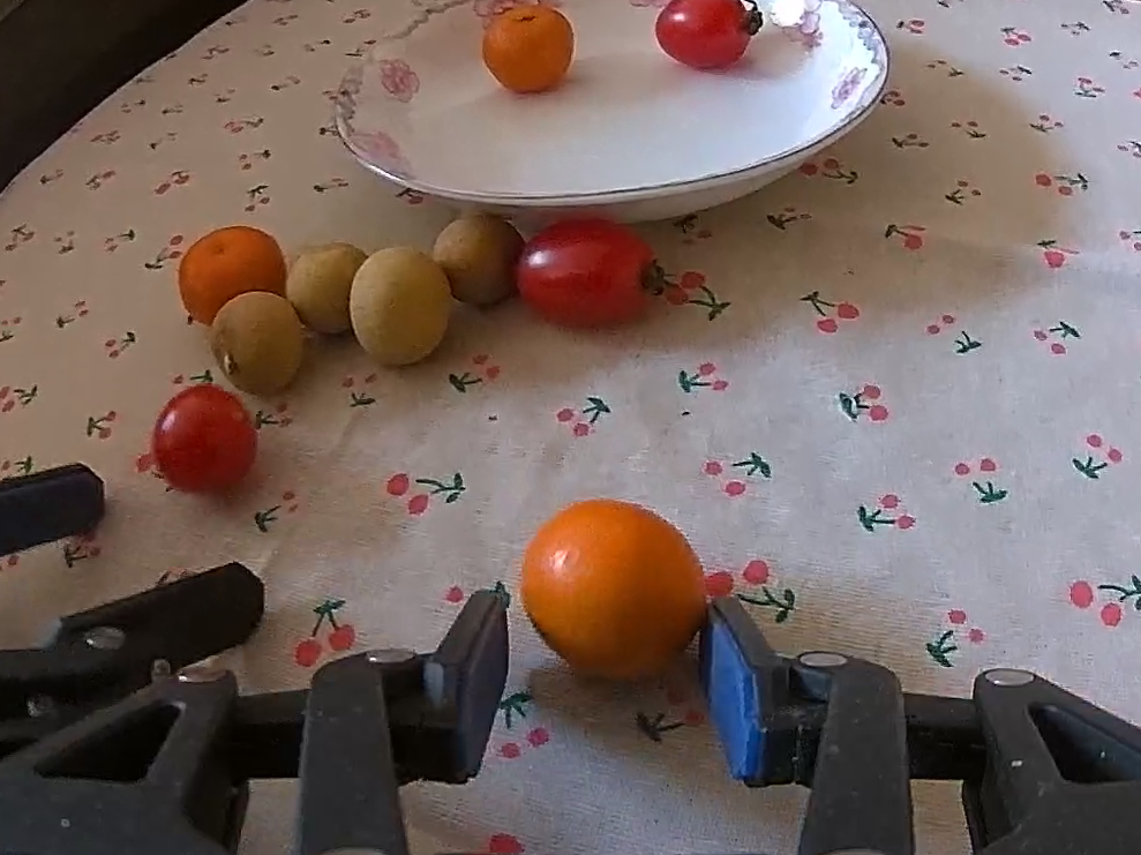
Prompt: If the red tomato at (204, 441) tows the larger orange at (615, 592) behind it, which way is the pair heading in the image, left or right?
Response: left

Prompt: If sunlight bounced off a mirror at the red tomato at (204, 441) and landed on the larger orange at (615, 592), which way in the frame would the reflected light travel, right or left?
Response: right

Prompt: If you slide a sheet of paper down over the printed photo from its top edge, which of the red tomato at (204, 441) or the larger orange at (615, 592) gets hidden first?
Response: the red tomato

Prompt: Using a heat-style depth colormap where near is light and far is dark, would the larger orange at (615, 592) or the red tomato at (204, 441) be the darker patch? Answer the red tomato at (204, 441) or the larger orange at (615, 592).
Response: the red tomato

